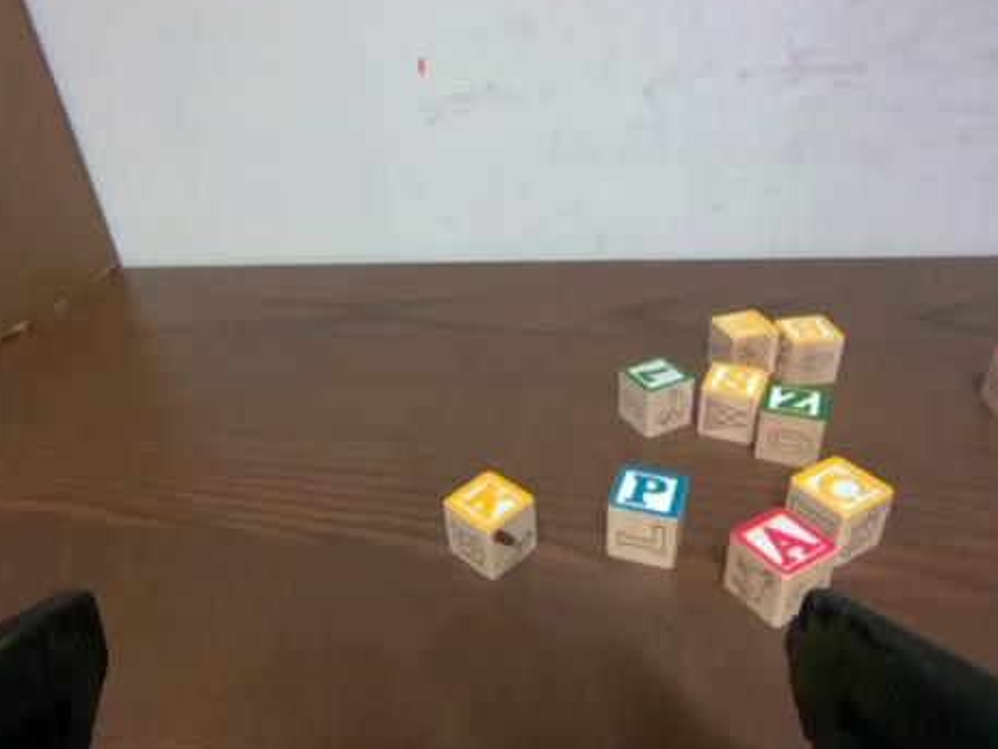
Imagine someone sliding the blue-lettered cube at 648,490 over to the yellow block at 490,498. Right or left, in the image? left
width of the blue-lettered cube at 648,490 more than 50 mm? No.
